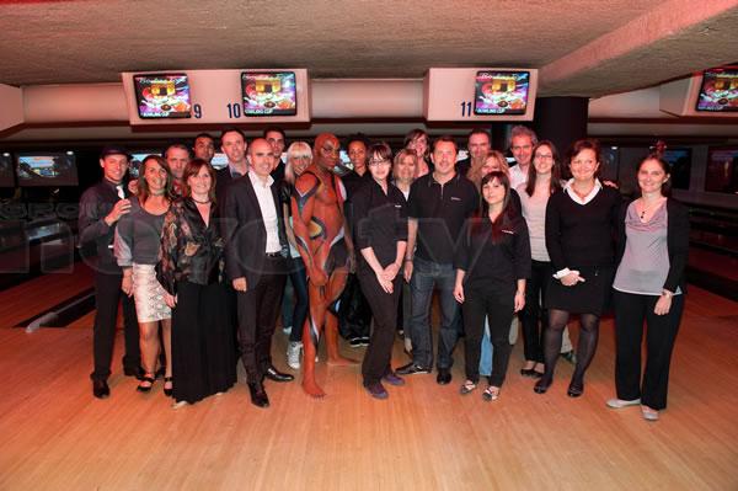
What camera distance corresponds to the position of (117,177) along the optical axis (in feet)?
9.10

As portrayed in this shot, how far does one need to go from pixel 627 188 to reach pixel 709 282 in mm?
4247

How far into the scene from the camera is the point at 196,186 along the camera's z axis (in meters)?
2.53

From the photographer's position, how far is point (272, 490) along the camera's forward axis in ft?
6.70

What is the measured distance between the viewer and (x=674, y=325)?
2455mm

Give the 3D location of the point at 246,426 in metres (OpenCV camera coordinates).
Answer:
(-0.60, 0.89, 2.51)

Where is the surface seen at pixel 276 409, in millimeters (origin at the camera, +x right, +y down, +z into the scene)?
(-487, 857, 2676)

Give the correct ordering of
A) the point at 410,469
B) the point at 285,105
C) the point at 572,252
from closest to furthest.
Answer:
1. the point at 410,469
2. the point at 572,252
3. the point at 285,105

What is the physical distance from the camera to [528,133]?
2.99m

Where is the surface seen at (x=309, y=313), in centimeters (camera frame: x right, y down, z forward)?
(-32, 37, 278)

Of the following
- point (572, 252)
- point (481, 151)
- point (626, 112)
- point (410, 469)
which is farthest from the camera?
point (626, 112)

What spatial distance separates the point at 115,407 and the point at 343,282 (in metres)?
1.38

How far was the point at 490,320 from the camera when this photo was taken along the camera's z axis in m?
2.73

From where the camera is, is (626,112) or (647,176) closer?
(647,176)

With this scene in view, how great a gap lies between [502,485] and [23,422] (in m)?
2.34

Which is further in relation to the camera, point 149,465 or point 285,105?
point 285,105

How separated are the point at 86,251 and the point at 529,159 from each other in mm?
2513

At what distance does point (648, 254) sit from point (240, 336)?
2086mm

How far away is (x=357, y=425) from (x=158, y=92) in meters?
3.11

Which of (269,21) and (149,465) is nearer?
(149,465)

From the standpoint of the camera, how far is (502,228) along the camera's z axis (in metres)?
2.58

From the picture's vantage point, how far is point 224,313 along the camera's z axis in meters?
2.76

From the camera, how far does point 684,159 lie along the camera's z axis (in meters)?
9.73
